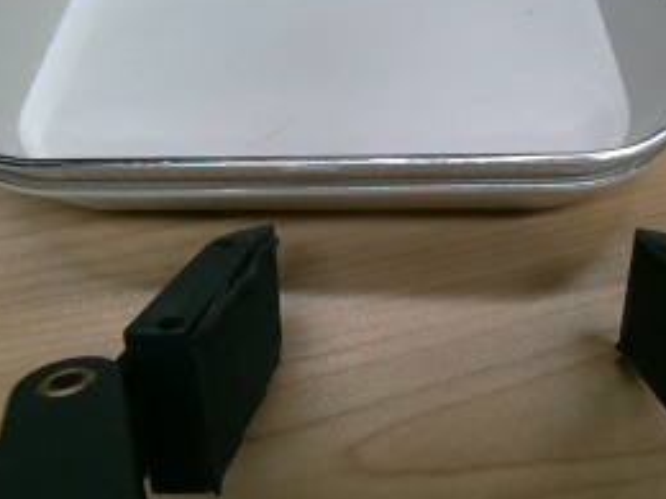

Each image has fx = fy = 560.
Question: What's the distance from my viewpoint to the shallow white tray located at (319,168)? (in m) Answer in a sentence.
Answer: The shallow white tray located at (319,168) is at a depth of 0.093 m.

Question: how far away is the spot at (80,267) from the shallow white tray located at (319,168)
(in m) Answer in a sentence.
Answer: The segment joining the shallow white tray located at (319,168) and the spot at (80,267) has a length of 0.057 m.

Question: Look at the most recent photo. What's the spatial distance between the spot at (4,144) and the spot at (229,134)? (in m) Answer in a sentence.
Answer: The distance from the spot at (4,144) to the spot at (229,134) is 0.047 m.

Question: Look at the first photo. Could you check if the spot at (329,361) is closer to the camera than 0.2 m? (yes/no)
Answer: yes

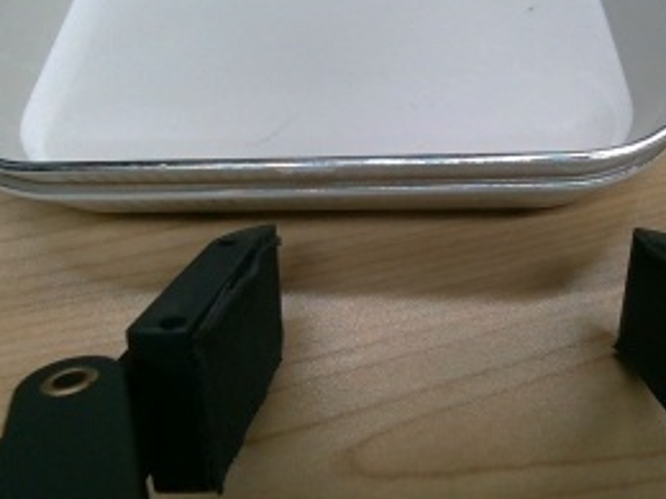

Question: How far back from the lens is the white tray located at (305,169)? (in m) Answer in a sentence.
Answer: The white tray located at (305,169) appears at a camera distance of 0.093 m.

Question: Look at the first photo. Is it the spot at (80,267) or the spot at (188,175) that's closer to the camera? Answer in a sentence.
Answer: The spot at (80,267) and the spot at (188,175) differ in depth, and the closer of them is the spot at (188,175).

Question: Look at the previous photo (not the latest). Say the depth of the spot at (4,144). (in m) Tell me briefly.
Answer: The spot at (4,144) is at a depth of 0.126 m.

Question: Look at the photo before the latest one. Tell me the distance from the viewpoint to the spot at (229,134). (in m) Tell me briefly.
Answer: The spot at (229,134) is at a depth of 0.129 m.

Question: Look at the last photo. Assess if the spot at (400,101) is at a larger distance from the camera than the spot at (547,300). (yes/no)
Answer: yes

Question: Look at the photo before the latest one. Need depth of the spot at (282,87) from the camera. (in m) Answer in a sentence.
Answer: The spot at (282,87) appears at a camera distance of 0.134 m.

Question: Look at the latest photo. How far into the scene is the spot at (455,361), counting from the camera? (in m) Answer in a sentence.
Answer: The spot at (455,361) has a depth from the camera of 0.102 m.

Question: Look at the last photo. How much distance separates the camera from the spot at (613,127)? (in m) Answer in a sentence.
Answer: The spot at (613,127) has a depth from the camera of 0.118 m.

